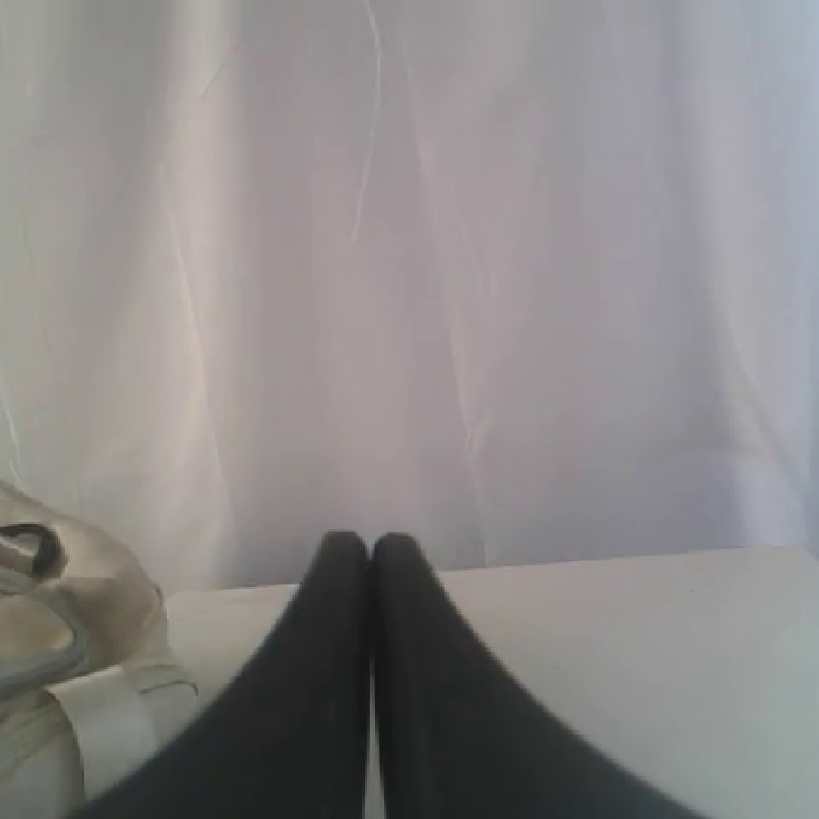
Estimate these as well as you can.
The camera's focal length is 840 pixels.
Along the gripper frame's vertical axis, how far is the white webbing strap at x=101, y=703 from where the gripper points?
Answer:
Shift 8in down.
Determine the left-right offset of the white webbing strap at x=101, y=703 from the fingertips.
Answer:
5in left, more or less.
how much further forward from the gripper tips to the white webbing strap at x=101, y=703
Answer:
Around 8in forward.
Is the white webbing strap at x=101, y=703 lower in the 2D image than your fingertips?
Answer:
Yes.
